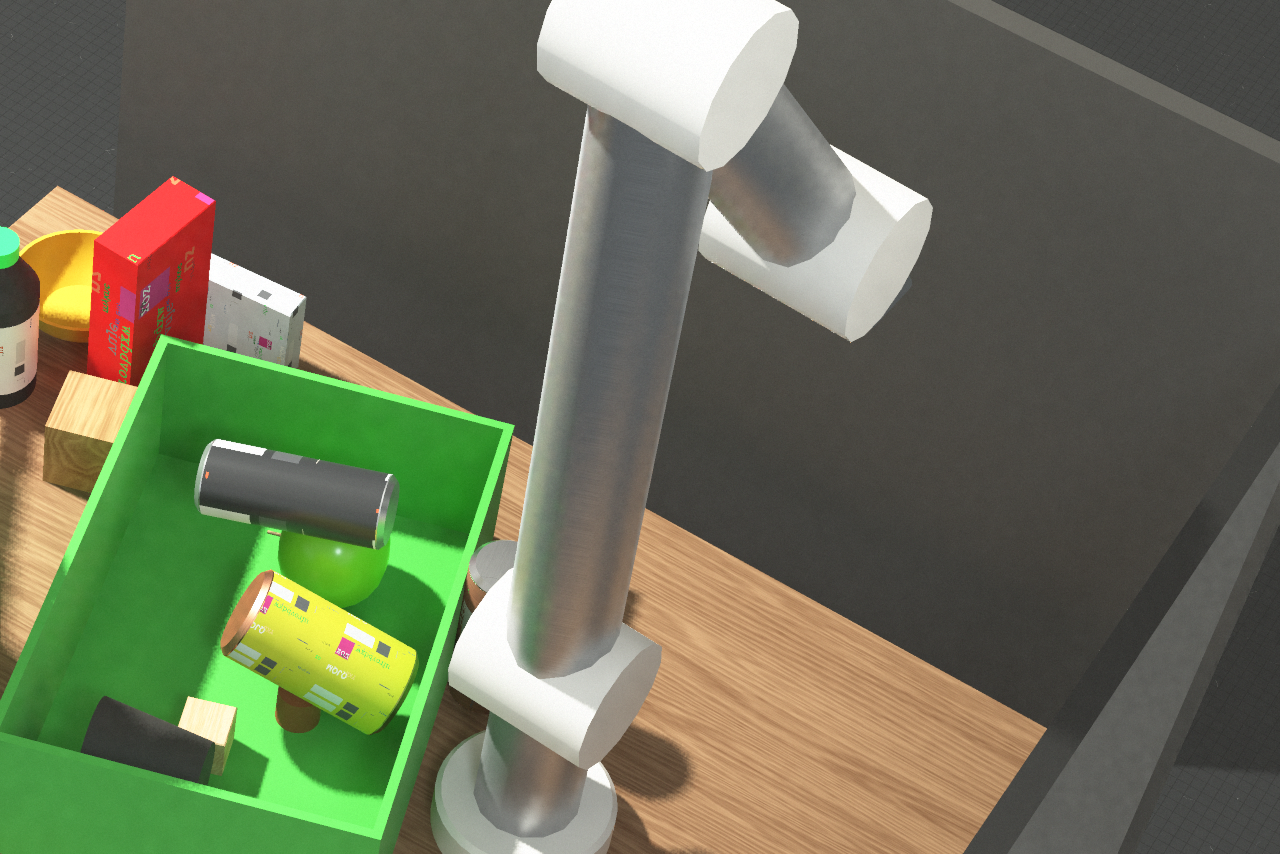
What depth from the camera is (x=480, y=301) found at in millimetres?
2651

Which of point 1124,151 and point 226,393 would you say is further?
point 226,393

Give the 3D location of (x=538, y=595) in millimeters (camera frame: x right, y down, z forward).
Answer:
(-63, 104, 2099)

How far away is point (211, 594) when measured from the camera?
7.930 feet

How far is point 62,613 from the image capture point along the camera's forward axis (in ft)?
7.479

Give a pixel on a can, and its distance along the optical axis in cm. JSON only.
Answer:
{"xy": [296, 494], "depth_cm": 232.5}

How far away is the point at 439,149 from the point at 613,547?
1.979 ft

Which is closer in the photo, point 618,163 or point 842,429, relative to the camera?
point 618,163

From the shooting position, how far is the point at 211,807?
2161 millimetres

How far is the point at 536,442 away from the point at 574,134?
0.514m

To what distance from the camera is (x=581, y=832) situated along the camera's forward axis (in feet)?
7.496

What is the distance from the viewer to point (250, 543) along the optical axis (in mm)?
2455

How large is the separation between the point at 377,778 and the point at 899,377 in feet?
1.572

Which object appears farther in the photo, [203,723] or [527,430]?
[527,430]

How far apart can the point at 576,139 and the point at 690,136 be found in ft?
2.445

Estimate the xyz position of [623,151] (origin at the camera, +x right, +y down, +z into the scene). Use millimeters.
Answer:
(-9, -146, 1806)

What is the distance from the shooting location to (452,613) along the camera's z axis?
2.287m

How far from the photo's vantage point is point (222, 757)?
7.527 feet
